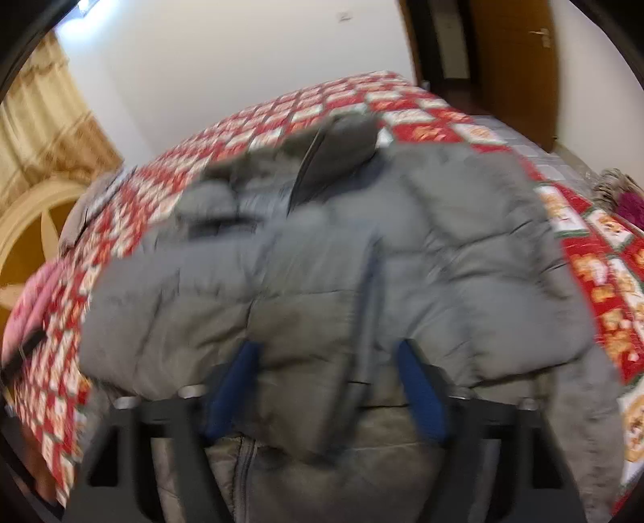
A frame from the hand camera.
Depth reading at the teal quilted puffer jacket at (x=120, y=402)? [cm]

I don't see any teal quilted puffer jacket in this image.

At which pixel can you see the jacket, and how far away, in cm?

(x=362, y=261), 12.6 centimeters

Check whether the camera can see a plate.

no

